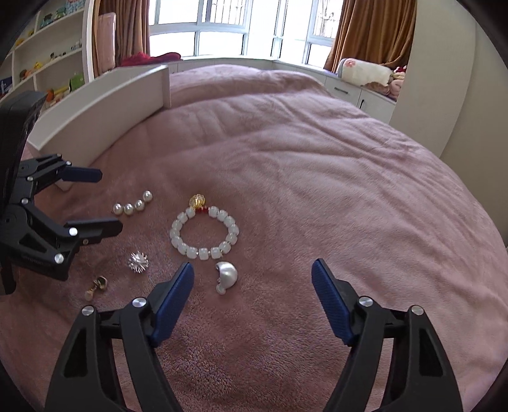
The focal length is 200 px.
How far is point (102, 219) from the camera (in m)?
0.12
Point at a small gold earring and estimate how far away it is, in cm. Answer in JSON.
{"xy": [98, 284], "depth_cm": 13.2}
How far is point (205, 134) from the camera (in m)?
0.29
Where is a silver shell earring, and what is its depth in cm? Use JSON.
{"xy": [227, 276], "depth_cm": 14.8}
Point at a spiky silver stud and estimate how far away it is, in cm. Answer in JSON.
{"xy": [139, 261], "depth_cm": 15.2}
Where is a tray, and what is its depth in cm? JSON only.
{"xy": [105, 105], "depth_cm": 20.1}
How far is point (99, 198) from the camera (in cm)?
18.9
